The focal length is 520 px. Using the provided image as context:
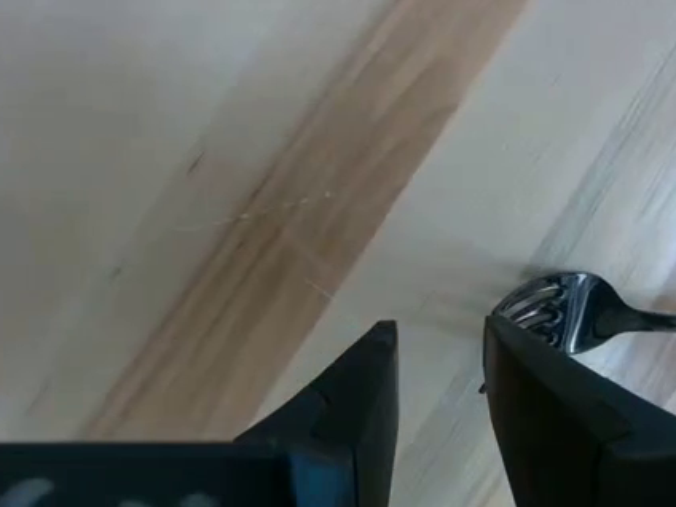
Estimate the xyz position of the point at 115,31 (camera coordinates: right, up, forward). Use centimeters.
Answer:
(-4.0, 4.0, 9.7)

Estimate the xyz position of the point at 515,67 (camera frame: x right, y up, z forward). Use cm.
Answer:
(4.4, 4.6, 12.2)

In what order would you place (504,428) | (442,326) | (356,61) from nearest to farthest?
(504,428) < (356,61) < (442,326)

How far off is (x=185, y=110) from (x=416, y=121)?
0.050 meters

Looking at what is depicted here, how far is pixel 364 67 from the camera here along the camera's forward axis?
0.365 feet

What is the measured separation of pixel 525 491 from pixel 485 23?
100 mm

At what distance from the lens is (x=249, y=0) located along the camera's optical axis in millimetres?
102

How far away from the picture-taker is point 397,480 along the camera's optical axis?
0.456 ft

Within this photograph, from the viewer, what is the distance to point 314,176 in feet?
0.373

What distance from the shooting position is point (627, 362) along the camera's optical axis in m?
0.158

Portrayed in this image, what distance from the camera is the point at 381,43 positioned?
4.39 inches

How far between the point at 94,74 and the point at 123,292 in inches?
1.63

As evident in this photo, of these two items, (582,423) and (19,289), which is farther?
(19,289)

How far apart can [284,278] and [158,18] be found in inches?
2.22

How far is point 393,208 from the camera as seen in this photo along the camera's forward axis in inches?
4.76

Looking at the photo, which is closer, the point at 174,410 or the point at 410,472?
the point at 174,410

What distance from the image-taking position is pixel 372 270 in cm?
12.3

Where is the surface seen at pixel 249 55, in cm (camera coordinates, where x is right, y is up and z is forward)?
(-1.7, 3.9, 10.4)

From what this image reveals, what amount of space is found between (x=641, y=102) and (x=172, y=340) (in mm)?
137

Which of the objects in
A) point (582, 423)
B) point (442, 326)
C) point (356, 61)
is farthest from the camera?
point (442, 326)

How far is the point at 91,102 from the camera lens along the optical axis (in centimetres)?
9.8

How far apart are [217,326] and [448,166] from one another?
2.54 inches
